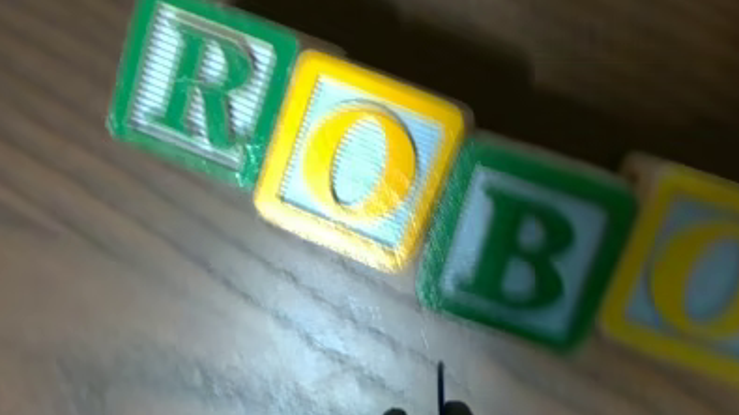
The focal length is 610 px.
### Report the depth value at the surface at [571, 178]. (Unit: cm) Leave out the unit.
9.5

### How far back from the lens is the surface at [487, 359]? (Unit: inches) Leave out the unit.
5.2

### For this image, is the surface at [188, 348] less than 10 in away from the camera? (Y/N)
Y

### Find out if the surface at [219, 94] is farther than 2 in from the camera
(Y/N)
Y

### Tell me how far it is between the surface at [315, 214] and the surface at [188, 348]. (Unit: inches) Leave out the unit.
2.6

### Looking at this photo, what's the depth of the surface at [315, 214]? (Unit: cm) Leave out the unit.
10.6

